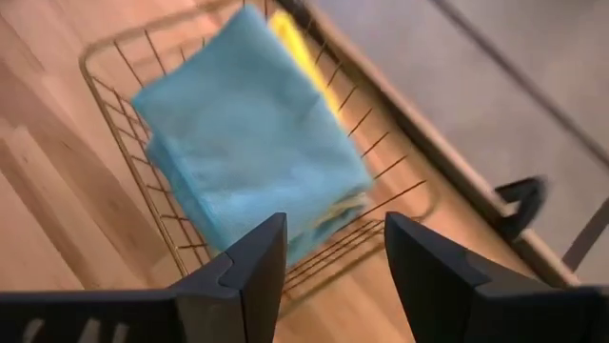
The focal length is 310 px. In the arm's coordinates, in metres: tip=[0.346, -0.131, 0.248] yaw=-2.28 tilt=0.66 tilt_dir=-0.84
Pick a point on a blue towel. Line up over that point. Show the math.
Blue towel: at (246, 151)
Spot straight below the gripper: (299, 250)
Error right in the picture: about -0.050 m
Error up in the picture: about 0.081 m
Picture right, in the arm's axes = (cos(yaw), sin(yaw)) = (cos(-2.28), sin(-2.28)) = (-0.651, -0.759)
Picture up, in the arm's axes = (-sin(yaw), cos(yaw)) = (0.759, -0.651)
Move = error right * picture right + error up * picture up = -0.050 * (-0.651, -0.759) + 0.081 * (0.759, -0.651) = (0.094, -0.015) m
Goal = tip + move = (0.346, -0.131) + (0.094, -0.015) = (0.440, -0.146) m
Length of the move = sqrt(0.094^2 + (-0.015)^2) = 0.095 m
Lined up already (within 0.02 m)? 0.095 >= 0.02, so no
